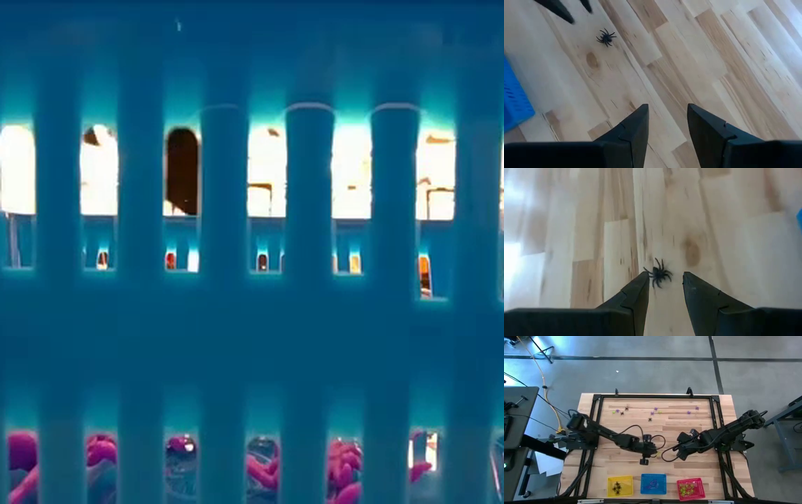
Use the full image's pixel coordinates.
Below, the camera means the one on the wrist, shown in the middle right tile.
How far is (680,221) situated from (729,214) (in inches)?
2.37

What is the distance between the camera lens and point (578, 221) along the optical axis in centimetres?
21.3

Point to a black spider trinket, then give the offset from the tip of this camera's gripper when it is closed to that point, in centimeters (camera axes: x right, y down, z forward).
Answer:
(658, 272), offset (-0.6, 0.4, 6.7)

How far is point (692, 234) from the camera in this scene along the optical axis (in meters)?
0.18

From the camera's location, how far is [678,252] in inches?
7.09

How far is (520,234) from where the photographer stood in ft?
0.73

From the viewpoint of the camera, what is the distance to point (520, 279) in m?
0.20

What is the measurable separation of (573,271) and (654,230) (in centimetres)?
11.6

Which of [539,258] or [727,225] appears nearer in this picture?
[727,225]

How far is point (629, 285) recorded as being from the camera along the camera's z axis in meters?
0.08

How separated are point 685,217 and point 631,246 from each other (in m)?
0.08

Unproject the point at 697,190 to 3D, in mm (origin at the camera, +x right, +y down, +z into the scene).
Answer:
(57, -83, 198)

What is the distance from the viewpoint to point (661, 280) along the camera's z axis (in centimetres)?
17.4

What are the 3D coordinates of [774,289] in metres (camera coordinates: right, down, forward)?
(0.125, 0.038, 0.155)

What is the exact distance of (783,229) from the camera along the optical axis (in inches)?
6.67

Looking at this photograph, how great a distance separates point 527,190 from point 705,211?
281mm

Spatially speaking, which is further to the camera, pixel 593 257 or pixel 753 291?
pixel 593 257

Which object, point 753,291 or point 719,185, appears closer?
point 753,291
